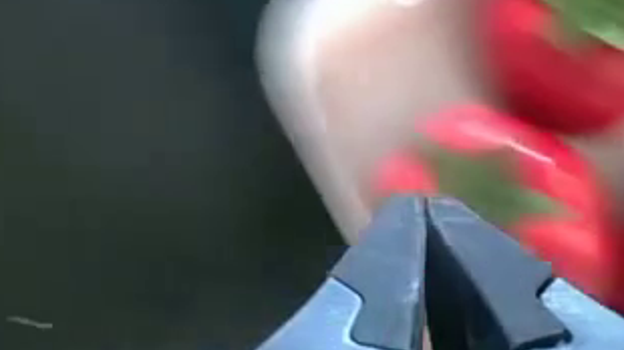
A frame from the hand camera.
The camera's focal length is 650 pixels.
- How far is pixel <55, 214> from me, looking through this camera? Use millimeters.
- The camera is 228 mm from pixel <55, 214>.
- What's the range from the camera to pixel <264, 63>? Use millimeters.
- Roughly 236 mm from the viewpoint.
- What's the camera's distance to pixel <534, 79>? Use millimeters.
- That's 176 mm.
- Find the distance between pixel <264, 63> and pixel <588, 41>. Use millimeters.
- Around 113 mm, point to point.
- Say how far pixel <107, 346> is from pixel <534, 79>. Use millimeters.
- Estimated: 160 mm.
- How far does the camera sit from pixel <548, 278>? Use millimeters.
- Estimated at 73 mm.
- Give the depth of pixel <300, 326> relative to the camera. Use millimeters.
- 66 mm.
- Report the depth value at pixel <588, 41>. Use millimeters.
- Roughly 171 mm.
